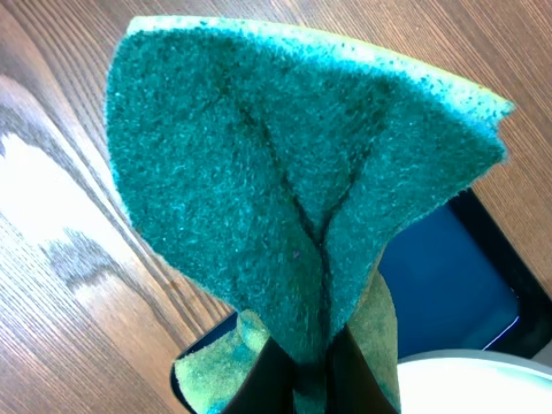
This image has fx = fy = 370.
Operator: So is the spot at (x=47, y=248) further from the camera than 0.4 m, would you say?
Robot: No.
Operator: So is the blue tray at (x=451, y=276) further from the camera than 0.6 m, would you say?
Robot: No.
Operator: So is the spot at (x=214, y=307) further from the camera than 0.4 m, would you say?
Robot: No.
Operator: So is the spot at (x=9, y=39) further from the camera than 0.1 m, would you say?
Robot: Yes.
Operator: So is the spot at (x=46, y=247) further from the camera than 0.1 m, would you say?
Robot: Yes.
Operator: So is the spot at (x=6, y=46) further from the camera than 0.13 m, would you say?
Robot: Yes.
